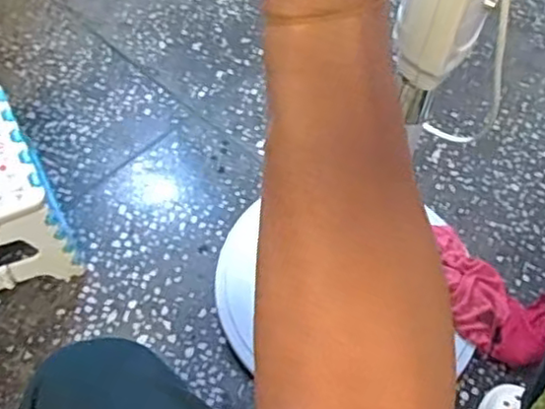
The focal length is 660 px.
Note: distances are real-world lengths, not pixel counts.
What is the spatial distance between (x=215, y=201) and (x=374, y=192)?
0.71 metres

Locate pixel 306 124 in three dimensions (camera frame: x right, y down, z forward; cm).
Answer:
(1.2, -2.8, 23.3)

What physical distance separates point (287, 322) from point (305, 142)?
65 millimetres

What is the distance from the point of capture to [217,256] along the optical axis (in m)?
0.90

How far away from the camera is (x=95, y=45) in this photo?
3.574 ft

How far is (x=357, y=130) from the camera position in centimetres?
23.8

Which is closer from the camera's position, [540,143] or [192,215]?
[192,215]

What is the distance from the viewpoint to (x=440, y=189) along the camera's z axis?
3.246 ft

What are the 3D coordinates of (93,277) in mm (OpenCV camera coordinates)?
(-236, 96, 873)

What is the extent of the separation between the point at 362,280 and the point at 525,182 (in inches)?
33.20

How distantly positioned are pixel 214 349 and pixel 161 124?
369 millimetres

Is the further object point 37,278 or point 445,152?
point 445,152

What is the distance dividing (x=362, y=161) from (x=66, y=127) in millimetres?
837

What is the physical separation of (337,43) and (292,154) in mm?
41

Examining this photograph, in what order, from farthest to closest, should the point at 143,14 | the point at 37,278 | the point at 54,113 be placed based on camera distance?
the point at 143,14
the point at 54,113
the point at 37,278

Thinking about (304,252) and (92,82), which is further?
(92,82)

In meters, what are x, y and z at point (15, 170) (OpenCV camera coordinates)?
(-0.292, -0.039, 0.757)

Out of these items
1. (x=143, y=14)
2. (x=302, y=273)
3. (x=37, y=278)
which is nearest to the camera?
(x=302, y=273)

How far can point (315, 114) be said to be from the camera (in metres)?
0.23

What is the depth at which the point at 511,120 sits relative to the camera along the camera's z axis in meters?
1.07

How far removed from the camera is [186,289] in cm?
87.3

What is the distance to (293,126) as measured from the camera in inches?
9.20

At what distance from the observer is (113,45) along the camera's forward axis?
3.591ft
